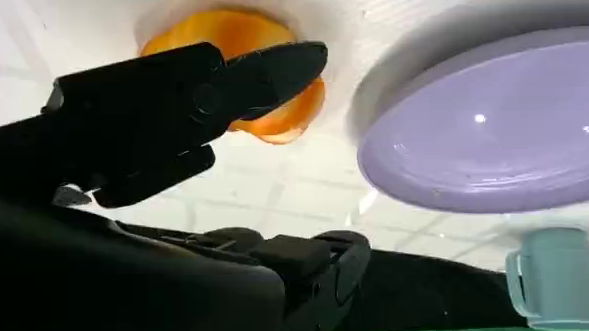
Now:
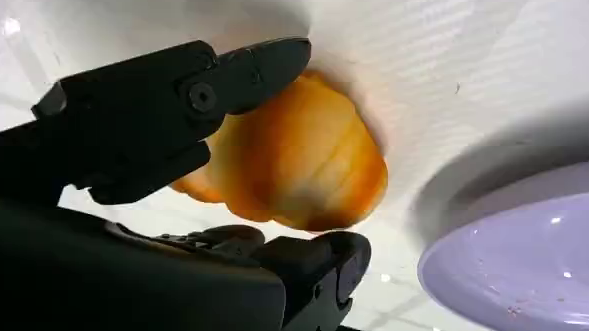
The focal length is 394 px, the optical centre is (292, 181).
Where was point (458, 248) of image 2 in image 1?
[386, 142]
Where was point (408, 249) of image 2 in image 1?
[352, 154]
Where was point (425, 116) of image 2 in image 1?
[345, 38]
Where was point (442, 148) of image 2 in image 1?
[361, 62]
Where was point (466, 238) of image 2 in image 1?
[390, 132]
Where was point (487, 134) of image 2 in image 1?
[390, 46]
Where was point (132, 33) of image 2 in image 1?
out of view
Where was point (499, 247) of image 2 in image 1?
[415, 137]
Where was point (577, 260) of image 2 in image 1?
[471, 139]
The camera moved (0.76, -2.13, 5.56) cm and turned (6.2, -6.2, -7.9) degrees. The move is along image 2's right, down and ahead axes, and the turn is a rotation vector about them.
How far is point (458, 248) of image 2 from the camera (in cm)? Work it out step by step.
In image 1: (386, 142)
Lens distortion: small
Without the rotation = (386, 142) rotated by (-6.2, 6.2, 7.9) degrees = (434, 201)
Shift in y = 201 − 248 = -47 px
Pixels from centre = 201 − 181 = 20 px
Depth = (focal length × move down − pixels from centre × move ahead) ÷ shift = (394 × (-2.13) − 20 × 5.56) ÷ (-47) = (-839.22 − 111.2) ÷ (-47) = -950.42 ÷ (-47) = 20.2 cm
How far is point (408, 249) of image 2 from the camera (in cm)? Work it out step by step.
In image 1: (352, 154)
Lens distortion: small
Without the rotation = (352, 154) rotated by (-6.2, 6.2, 7.9) degrees = (397, 208)
Shift in y = 208 − 249 = -41 px
Pixels from centre = 208 − 181 = 27 px
Depth = (focal length × move down − pixels from centre × move ahead) ÷ shift = (394 × (-2.13) − 27 × 5.56) ÷ (-41) = (-839.22 − 150.12) ÷ (-41) = -989.34 ÷ (-41) = 24.1 cm
